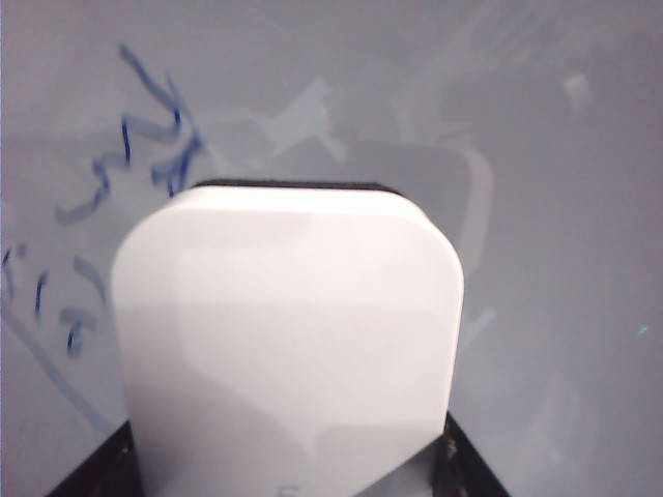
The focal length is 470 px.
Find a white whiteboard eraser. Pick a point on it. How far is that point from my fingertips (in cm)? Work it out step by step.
Where the fingertips would meet: at (293, 430), depth ≈ 9.6 cm
White whiteboard eraser: at (289, 342), depth ≈ 8.4 cm
Ahead = object depth - fingertip depth = 8.4 - 9.6 = -1.2 cm
Right of the fingertips ≈ 0.0 cm
Down from the fingertips ≈ -2.0 cm
Distance = √(ahead² + right² + down²) = √((-1.2)² + 0.0² + (-2.0)²) = 2.3 cm
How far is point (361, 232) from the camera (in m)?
0.081
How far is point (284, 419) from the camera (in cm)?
8.8
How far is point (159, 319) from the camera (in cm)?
8.2
